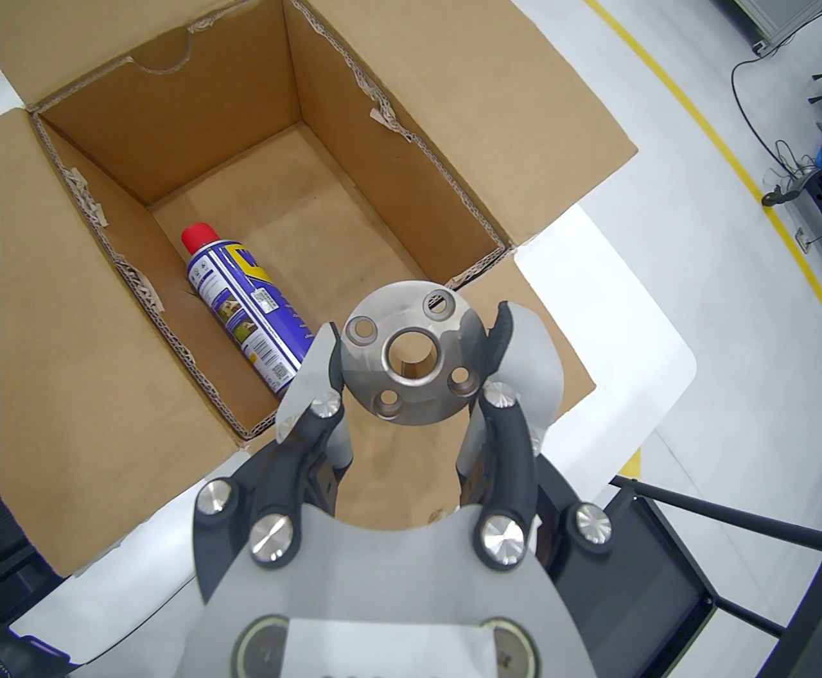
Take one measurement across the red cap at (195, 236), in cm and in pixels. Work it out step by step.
Real size ≈ 3.1 cm
Edge pixels: (183, 244), (211, 228)
Size in pixels = √((211 - 183)² + (244 - 228)²) = 32 px
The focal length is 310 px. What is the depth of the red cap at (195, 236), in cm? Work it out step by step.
Depth = focal length × real size / size in pixels = 310 × 3.1 / 32 = 30.0 cm
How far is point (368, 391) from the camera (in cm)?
11.2
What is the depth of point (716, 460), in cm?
113.2
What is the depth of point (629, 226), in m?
1.265
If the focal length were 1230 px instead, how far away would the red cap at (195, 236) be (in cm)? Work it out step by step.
Depth = focal length × real size / size in pixels = 1230 × 3.1 / 32 = 119.2 cm
